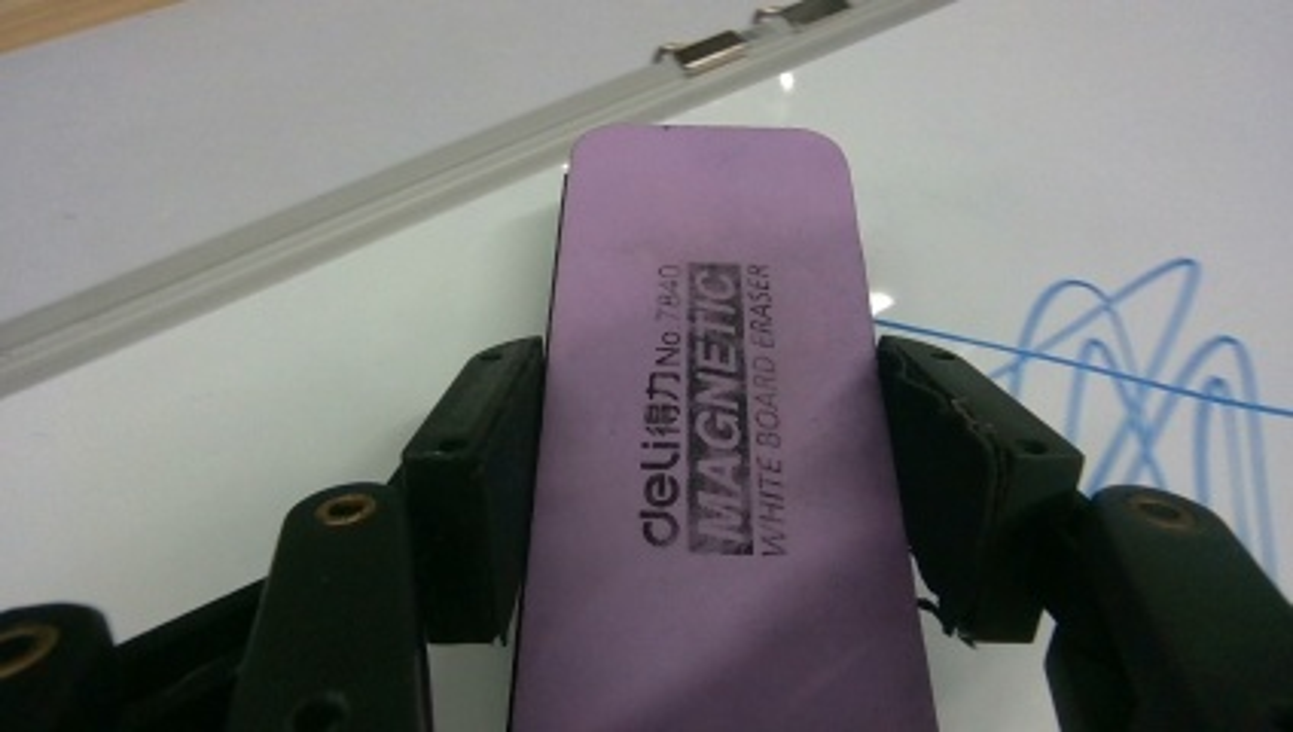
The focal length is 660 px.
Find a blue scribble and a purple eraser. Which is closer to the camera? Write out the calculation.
Blue scribble: pixel (1160, 382), depth ≈ 13.1 cm
Purple eraser: pixel (721, 605), depth ≈ 7.8 cm
Compare the depths: 7.8 < 13.1
Closer to the camera: purple eraser
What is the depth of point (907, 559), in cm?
8.1
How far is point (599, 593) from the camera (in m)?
0.078
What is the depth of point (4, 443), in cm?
12.6
